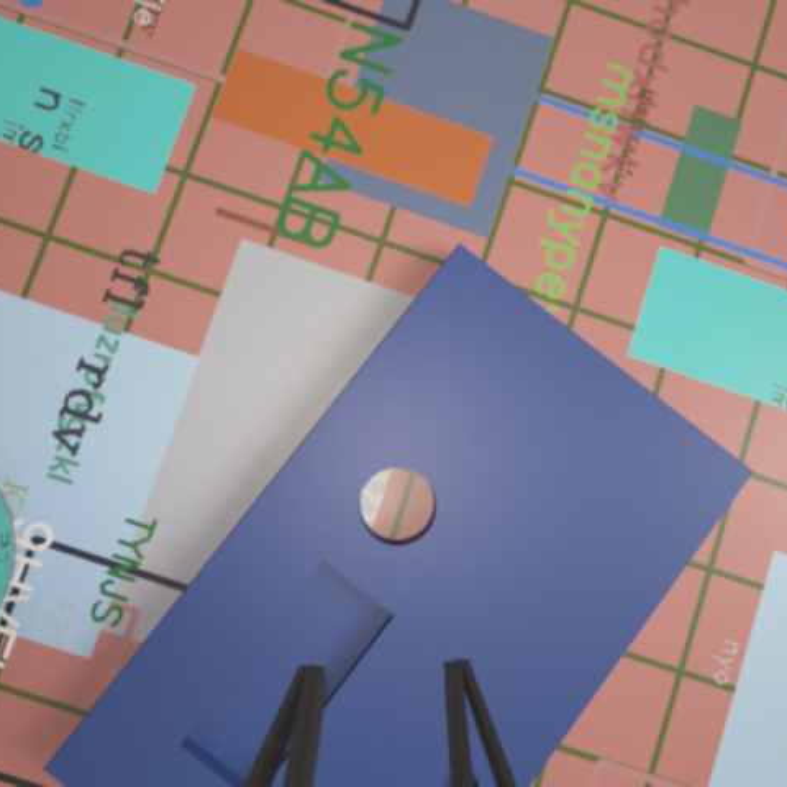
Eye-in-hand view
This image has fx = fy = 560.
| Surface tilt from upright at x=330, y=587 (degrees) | 90 |
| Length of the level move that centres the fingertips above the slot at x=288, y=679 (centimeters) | 3.4 |
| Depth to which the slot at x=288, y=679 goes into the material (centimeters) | 0.5 |
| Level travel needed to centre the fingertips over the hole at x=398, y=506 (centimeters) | 2.6 |
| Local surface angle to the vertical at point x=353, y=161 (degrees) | 90 |
